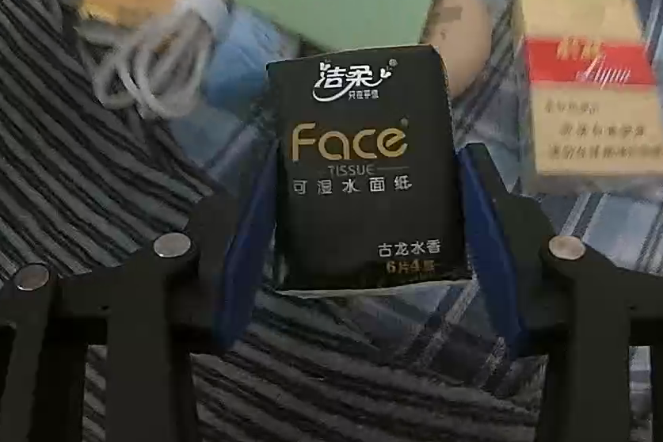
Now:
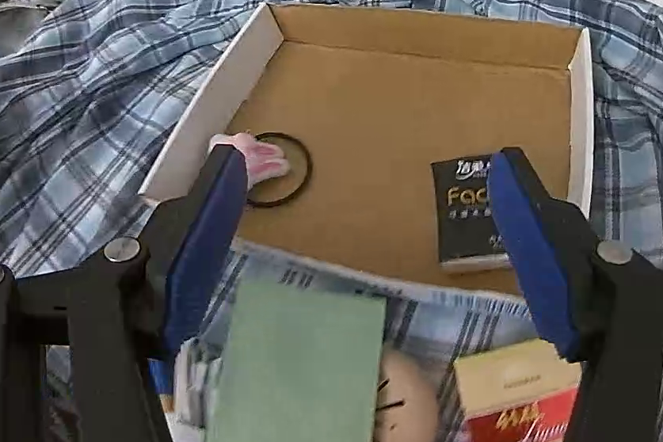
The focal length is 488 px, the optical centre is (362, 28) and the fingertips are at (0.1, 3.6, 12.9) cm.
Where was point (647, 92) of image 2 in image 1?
out of view
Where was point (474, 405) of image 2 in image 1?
[534, 26]
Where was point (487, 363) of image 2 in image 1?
out of view
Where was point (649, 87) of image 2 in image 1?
out of view
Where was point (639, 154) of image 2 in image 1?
out of view
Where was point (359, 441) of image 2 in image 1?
[409, 22]
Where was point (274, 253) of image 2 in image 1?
out of view
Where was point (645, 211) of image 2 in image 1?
out of view
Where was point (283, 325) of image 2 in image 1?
out of view
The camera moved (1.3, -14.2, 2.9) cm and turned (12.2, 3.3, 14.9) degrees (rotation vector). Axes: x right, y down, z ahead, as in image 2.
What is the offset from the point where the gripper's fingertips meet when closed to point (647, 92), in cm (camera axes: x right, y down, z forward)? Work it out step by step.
In image 1: out of view, so can't triangulate
Depth by eye ≈ 26.9 cm
Right of the camera ≈ 18.0 cm
Down from the camera ≈ 4.0 cm
From the fingertips = (right, down, depth) − fingertips = (18.0, 4.0, 26.9) − (0.1, 3.6, 12.9) = (17.9, 0.4, 14.0) cm
Between the fingers? no
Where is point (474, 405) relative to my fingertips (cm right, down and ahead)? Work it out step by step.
In image 1: (534, 26)
Lens distortion: too large to triangulate
Depth by eye ≈ 16.2 cm
Right of the camera ≈ 4.9 cm
Down from the camera ≈ 16.4 cm
From the fingertips = (right, down, depth) − fingertips = (4.9, 16.4, 16.2) − (0.1, 3.6, 12.9) = (4.8, 12.8, 3.3) cm
Between the fingers? no
